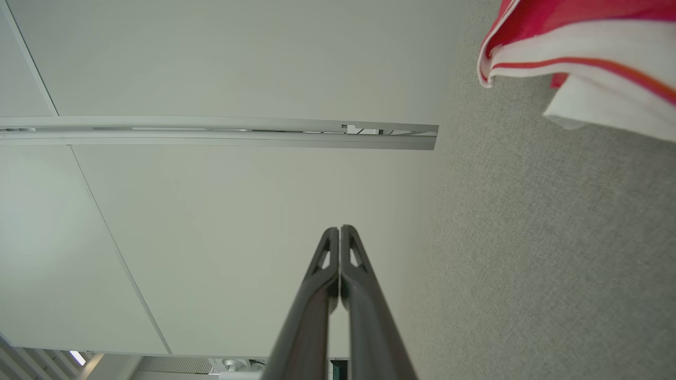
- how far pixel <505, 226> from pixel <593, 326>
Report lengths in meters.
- 0.085 meters
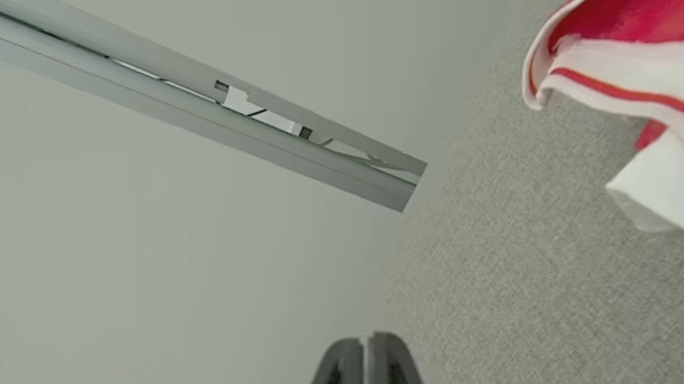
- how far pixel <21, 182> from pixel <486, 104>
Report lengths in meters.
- 0.532 meters
